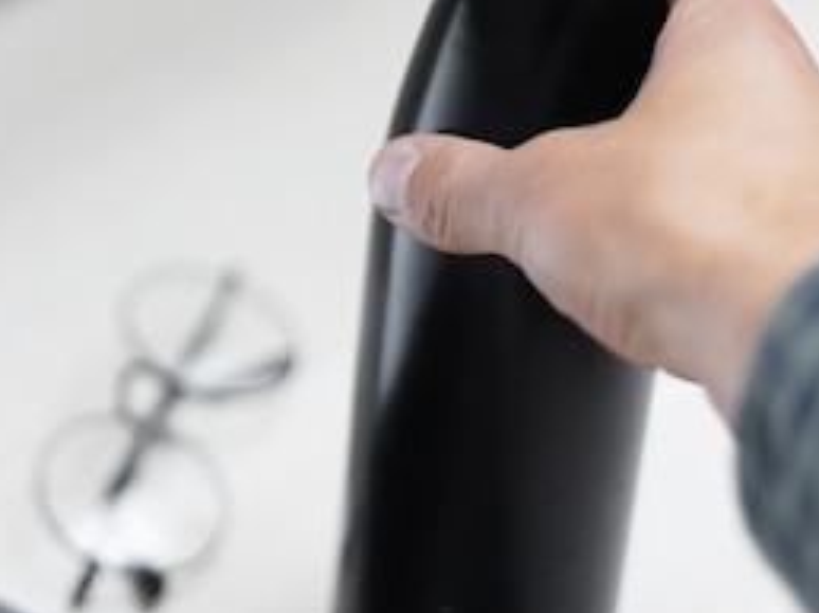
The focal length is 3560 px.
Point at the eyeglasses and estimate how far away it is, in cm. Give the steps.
Pixel: (138, 443)
Opposite edges: (80, 605), (230, 271)
Size in pixels = √((230 - 80)² + (605 - 271)²) = 366 px
True size ≈ 10.5 cm
Distance = focal length × true size / size in pixels = 3560 × 10.5 / 366 = 102.1 cm
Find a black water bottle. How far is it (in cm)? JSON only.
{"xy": [468, 331], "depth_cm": 82.4}
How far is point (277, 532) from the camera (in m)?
0.987
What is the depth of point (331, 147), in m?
1.156
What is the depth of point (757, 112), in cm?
75.4
